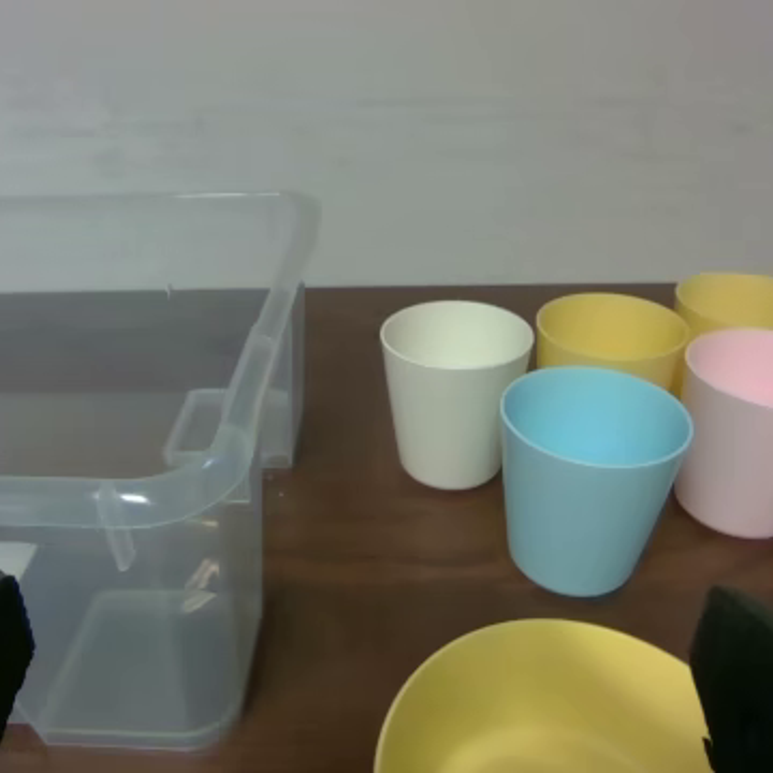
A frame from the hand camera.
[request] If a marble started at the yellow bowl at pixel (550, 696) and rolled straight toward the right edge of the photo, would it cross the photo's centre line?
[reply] no
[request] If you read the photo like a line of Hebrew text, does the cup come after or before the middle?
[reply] before
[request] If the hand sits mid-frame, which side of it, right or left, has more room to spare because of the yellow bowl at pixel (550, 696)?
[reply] left
